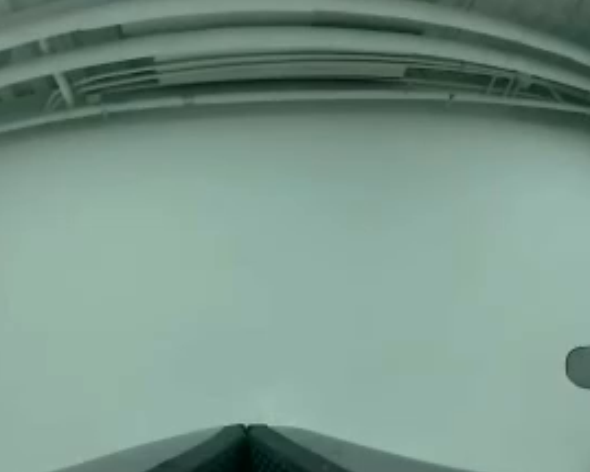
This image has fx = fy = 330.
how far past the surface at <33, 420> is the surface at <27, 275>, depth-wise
0.26 m
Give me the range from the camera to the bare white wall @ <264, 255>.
1.21 m
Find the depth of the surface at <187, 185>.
1.35 m
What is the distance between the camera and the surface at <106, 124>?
1.51 m
